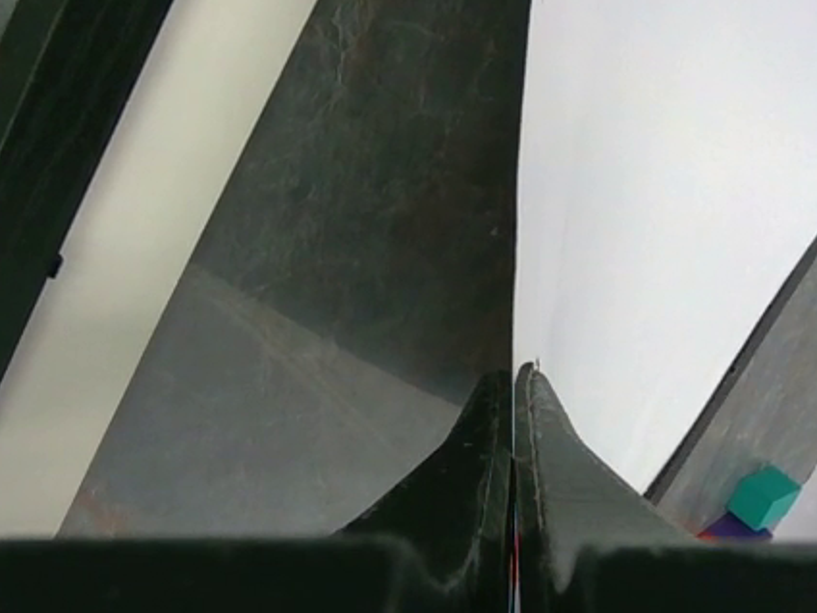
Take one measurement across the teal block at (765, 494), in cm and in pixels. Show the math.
Real span ~ 4.5 cm
Edge pixels: (744, 523), (782, 472)
Span in the image = sqrt((782 - 744)**2 + (523 - 472)**2) = 64 px
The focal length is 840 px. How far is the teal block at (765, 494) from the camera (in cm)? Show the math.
Distance = focal length * real span / span in the image = 840 * 4.5 / 64 = 59.1 cm
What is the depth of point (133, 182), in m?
0.15
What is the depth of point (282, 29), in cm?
16.2
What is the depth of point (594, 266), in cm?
28.2
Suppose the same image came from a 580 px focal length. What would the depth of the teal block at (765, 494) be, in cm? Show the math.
Distance = focal length * real span / span in the image = 580 * 4.5 / 64 = 40.8 cm
